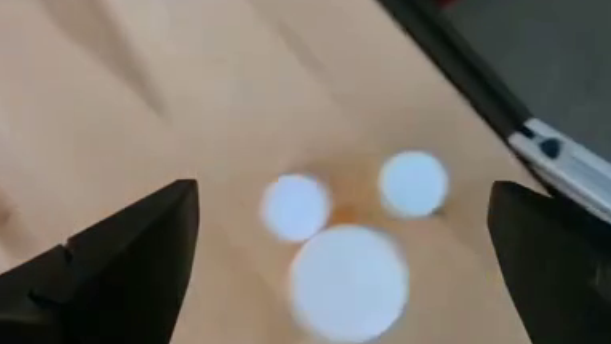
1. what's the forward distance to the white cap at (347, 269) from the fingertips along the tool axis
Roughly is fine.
3 in
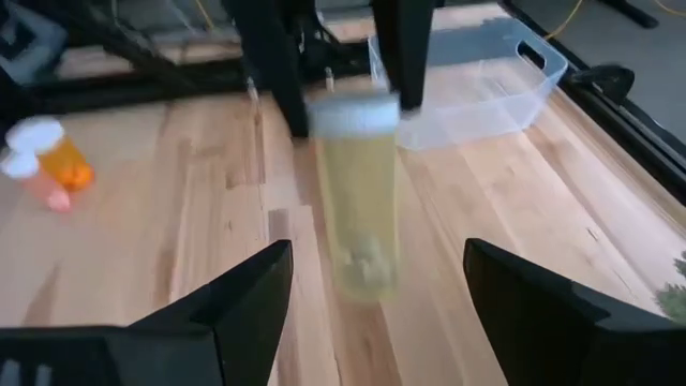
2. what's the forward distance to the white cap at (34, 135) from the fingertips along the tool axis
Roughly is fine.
9 in
